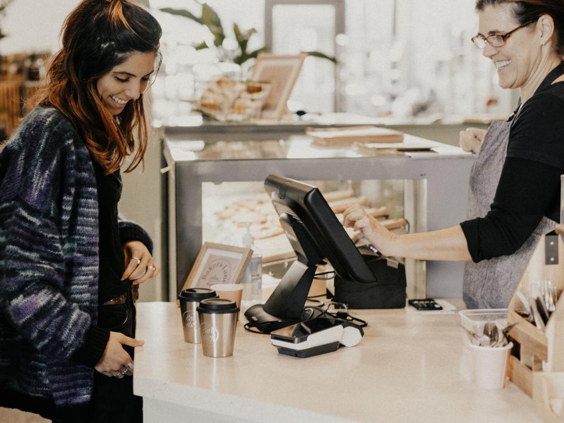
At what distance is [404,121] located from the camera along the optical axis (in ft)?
15.5

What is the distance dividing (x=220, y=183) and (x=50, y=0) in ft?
22.8

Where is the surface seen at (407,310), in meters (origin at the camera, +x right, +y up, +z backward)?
(0.34, -0.27, -2.16)

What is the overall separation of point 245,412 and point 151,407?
30 centimetres

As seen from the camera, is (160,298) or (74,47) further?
(160,298)

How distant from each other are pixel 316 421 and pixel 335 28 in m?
8.36

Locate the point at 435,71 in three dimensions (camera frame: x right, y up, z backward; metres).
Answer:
(1.92, 1.75, -10.00)

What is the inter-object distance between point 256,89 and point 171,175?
1311mm

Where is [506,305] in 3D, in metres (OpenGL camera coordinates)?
(0.58, -0.24, -2.10)

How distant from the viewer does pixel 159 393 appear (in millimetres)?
1590

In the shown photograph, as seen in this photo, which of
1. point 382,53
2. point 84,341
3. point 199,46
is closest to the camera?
point 84,341

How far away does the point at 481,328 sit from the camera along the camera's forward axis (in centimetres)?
162

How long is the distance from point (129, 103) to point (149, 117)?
21 centimetres

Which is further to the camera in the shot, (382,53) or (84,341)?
(382,53)

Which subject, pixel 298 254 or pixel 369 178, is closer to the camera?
pixel 298 254

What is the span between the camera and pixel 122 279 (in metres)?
1.98

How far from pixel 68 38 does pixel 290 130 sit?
211cm

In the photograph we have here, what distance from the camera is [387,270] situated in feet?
7.12

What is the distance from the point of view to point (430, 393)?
1.54 meters

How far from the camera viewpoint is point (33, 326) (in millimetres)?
1634

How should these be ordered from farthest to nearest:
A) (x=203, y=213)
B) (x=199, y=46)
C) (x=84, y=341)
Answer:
(x=199, y=46)
(x=203, y=213)
(x=84, y=341)

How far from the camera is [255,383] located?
158 centimetres

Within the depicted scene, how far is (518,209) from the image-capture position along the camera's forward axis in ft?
6.37
